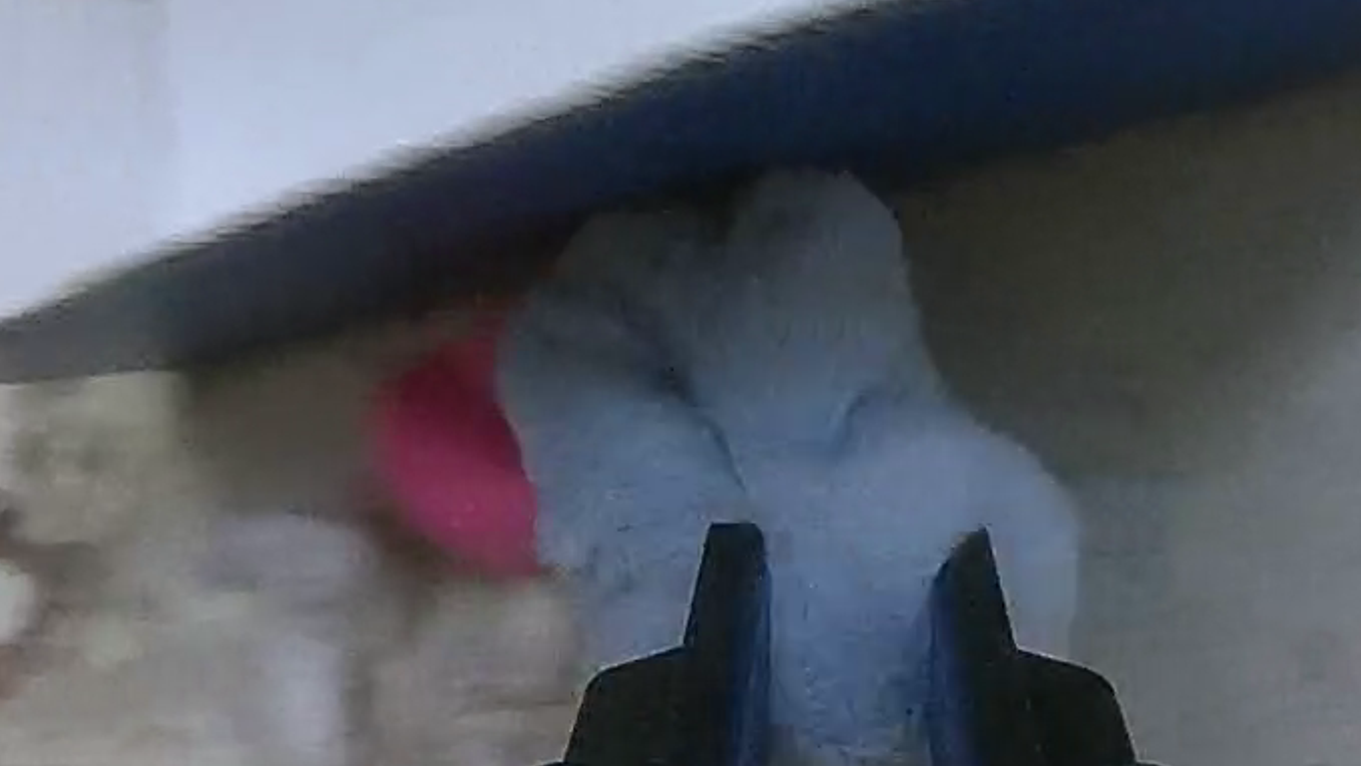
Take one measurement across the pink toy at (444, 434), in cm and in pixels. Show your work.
Real span ≈ 3.7 cm
Edges: (428, 350), (471, 572)
Span in the image = √((471 − 428)² + (572 − 350)²) = 226 px
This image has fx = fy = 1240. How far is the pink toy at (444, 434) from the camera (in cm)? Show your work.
Depth = focal length × real span ÷ span in the image = 1240 × 3.7 ÷ 226 = 20.3 cm
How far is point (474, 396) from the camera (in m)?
0.190
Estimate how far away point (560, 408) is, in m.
0.143
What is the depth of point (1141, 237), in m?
0.183
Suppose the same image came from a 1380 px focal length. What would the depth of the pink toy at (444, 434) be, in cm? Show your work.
Depth = focal length × real span ÷ span in the image = 1380 × 3.7 ÷ 226 = 22.6 cm
